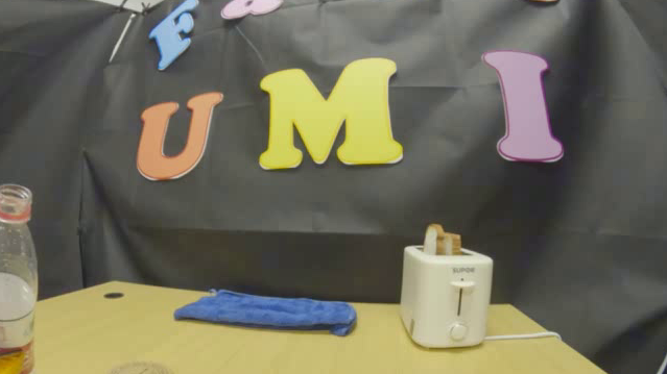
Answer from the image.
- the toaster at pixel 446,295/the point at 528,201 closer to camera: the toaster at pixel 446,295
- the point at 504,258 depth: 65 centimetres
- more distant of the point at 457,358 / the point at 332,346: the point at 332,346
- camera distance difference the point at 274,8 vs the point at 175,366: 59 centimetres
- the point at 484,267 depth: 46 centimetres
